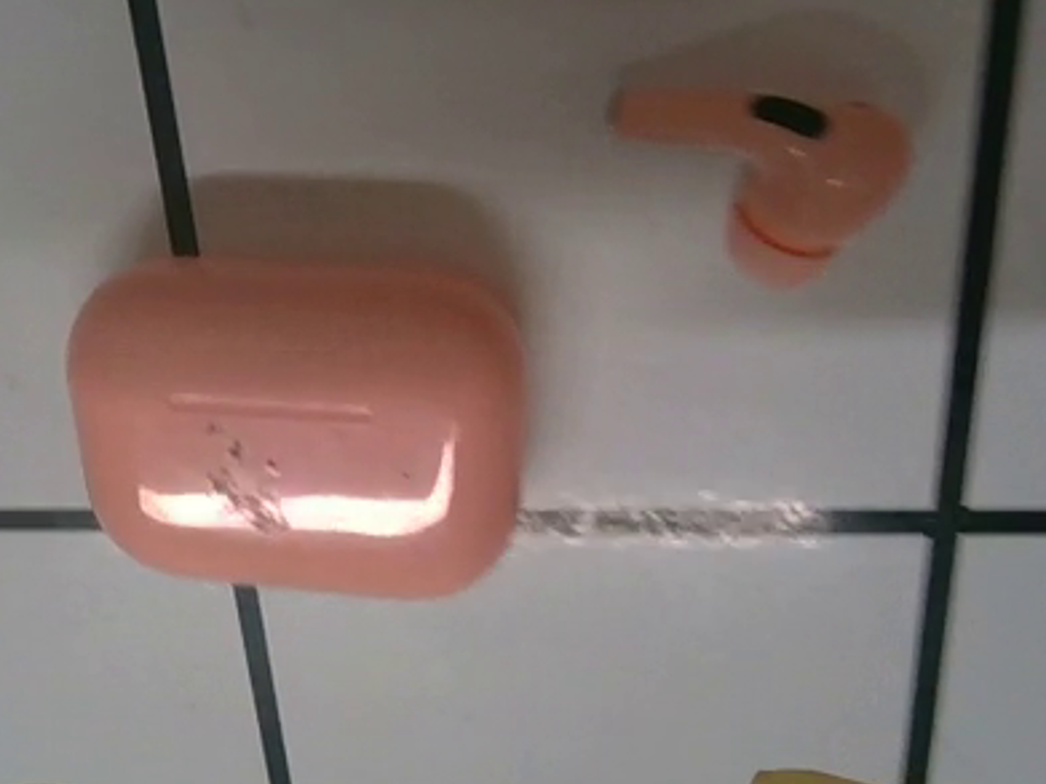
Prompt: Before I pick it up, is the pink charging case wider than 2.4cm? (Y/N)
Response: Y

